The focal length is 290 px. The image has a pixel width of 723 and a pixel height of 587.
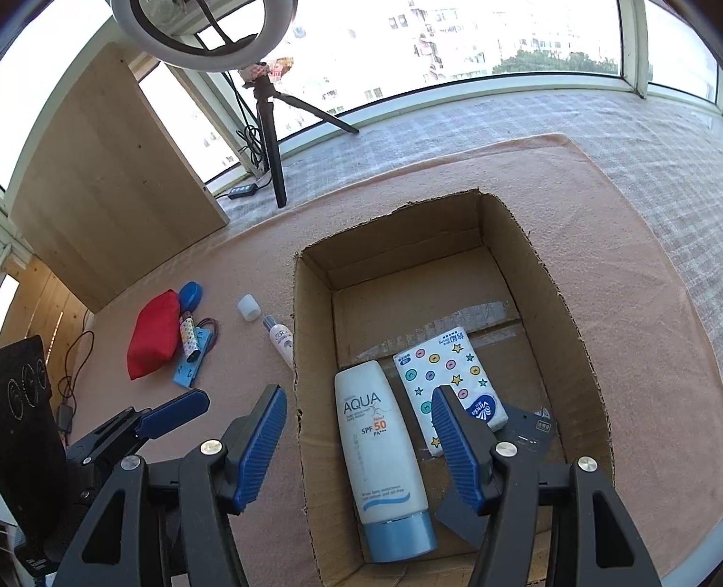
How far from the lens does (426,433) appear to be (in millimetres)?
163

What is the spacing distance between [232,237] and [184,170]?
0.452 feet

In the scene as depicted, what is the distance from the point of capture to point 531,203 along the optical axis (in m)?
0.263

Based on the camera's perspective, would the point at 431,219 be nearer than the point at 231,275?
Yes

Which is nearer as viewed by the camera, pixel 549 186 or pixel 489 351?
pixel 489 351

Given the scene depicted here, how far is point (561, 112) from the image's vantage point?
339 mm

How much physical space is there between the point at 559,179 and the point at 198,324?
1.563ft

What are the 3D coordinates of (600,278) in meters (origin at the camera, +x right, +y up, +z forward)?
(0.211, 0.018, 0.198)

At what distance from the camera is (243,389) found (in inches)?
10.46

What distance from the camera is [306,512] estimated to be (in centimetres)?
12.8

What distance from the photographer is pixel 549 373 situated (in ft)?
0.549

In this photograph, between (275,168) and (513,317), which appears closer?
(513,317)

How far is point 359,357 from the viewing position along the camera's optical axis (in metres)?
0.233

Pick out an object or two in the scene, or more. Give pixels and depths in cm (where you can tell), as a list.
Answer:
- open cardboard box [548,310]: 15.9 cm
- ring light [265,126]
- white AQUA sunscreen tube [380,450]: 16.5 cm
- small pink-white bottle [279,339]: 25.8 cm
- wooden panel [103,184]
- dark card [532,428]: 15.8 cm

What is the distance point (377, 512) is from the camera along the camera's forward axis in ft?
0.462

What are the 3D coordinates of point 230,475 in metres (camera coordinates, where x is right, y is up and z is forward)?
(-0.035, -0.048, 0.062)

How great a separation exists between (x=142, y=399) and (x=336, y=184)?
415 mm

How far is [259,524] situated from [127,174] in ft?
1.709
